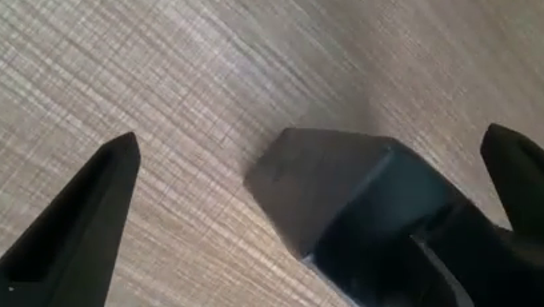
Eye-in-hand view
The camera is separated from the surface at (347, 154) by 5 inches.
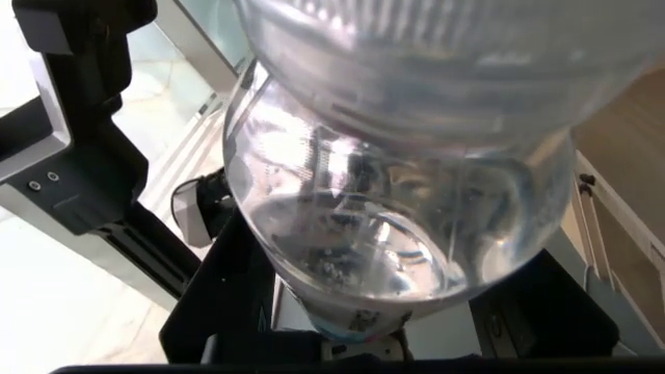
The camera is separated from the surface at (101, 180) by 11 inches.
